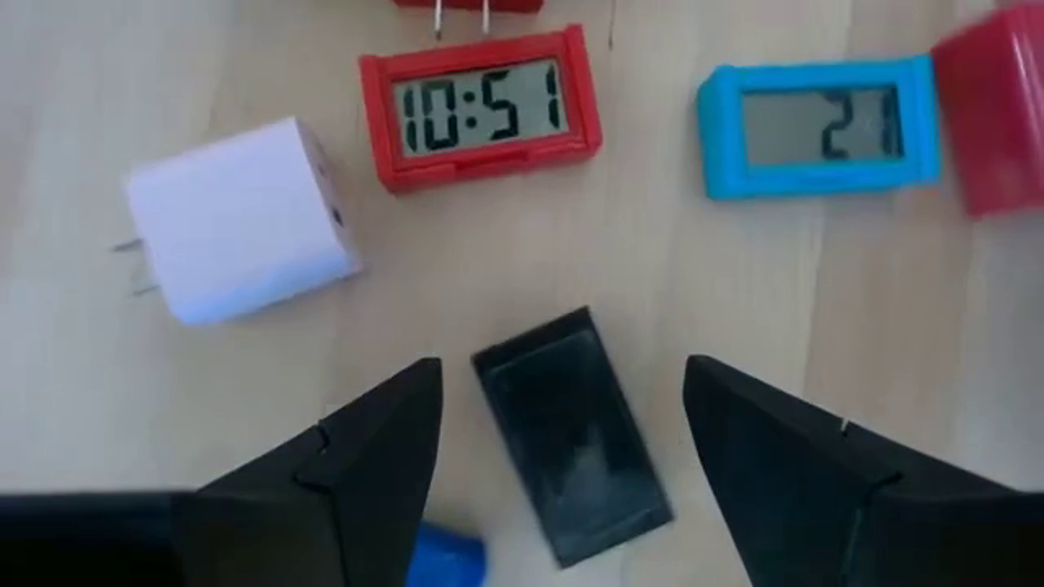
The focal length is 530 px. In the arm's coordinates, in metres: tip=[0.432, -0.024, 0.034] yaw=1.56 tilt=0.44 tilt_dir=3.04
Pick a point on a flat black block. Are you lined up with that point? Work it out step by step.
Flat black block: pixel (573, 432)
Spot straight below the gripper: (554, 369)
Error right in the picture ≈ 0.005 m
Error up in the picture ≈ -0.017 m
Picture right, in the arm's axes = (cos(yaw), sin(yaw)) = (cos(1.56), sin(1.56)) = (0.011, 1.000)
Picture up, in the arm's axes = (-sin(yaw), cos(yaw)) = (-1.000, 0.011)
Move = error right · picture right + error up · picture up = 0.005 · (0.011, 1.000) + (-0.017) · (-1.000, 0.011) = (0.017, 0.005) m
Goal = tip + move = (0.432, -0.024) + (0.017, 0.005) = (0.449, -0.019) m
Length of the move = √(0.017² + 0.005²) = 0.018 m
Lined up (within 0.02 m)? 0.018 < 0.02, so yes
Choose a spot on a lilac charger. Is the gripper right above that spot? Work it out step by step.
Lilac charger: pixel (243, 220)
Spot straight below the gripper: (554, 369)
Error right in the picture ≈ -0.078 m
Error up in the picture ≈ 0.037 m
Picture right, in the arm's axes = (cos(yaw), sin(yaw)) = (cos(1.56), sin(1.56)) = (0.011, 1.000)
Picture up, in the arm's axes = (-sin(yaw), cos(yaw)) = (-1.000, 0.011)
Move = error right · picture right + error up · picture up = -0.078 · (0.011, 1.000) + 0.037 · (-1.000, 0.011) = (-0.038, -0.078) m
Goal = tip + move = (0.432, -0.024) + (-0.038, -0.078) = (0.394, -0.102) m
Length of the move = √((-0.038)² + (-0.078)²) = 0.087 m
Lined up (within 0.02 m)? 0.087 ≥ 0.02, so no
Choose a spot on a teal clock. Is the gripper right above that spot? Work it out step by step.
Teal clock: pixel (821, 132)
Spot straight below the gripper: (554, 369)
Error right in the picture ≈ 0.077 m
Error up in the picture ≈ 0.068 m
Picture right, in the arm's axes = (cos(yaw), sin(yaw)) = (cos(1.56), sin(1.56)) = (0.011, 1.000)
Picture up, in the arm's axes = (-sin(yaw), cos(yaw)) = (-1.000, 0.011)
Move = error right · picture right + error up · picture up = 0.077 · (0.011, 1.000) + 0.068 · (-1.000, 0.011) = (-0.067, 0.078) m
Goal = tip + move = (0.432, -0.024) + (-0.067, 0.078) = (0.365, 0.054) m
Length of the move = √((-0.067)² + 0.078²) = 0.103 m
Lined up (within 0.02 m)? 0.103 ≥ 0.02, so no
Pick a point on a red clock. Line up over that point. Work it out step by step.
Red clock: pixel (478, 106)
Spot straight below the gripper: (554, 369)
Error right in the picture ≈ -0.021 m
Error up in the picture ≈ 0.073 m
Picture right, in the arm's axes = (cos(yaw), sin(yaw)) = (cos(1.56), sin(1.56)) = (0.011, 1.000)
Picture up, in the arm's axes = (-sin(yaw), cos(yaw)) = (-1.000, 0.011)
Move = error right · picture right + error up · picture up = -0.021 · (0.011, 1.000) + 0.073 · (-1.000, 0.011) = (-0.073, -0.020) m
Goal = tip + move = (0.432, -0.024) + (-0.073, -0.020) = (0.359, -0.044) m
Length of the move = √((-0.073)² + (-0.020)²) = 0.076 m
Already lined up (within 0.02 m)? 0.076 ≥ 0.02, so no
